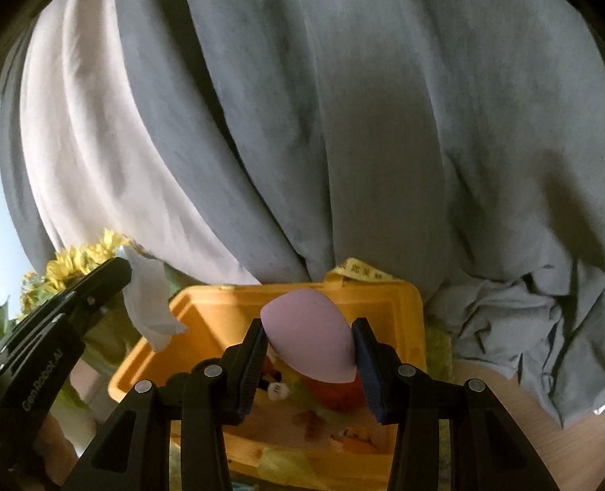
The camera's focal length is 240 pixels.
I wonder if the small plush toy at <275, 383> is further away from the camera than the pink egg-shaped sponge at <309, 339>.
yep
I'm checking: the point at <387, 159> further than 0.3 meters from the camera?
nope
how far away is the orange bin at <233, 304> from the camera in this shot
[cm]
28.7 centimeters
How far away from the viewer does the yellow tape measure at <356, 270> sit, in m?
0.236 meters
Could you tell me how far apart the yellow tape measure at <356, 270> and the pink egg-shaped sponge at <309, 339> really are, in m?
0.153 meters
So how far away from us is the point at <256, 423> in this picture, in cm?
23.6 centimeters
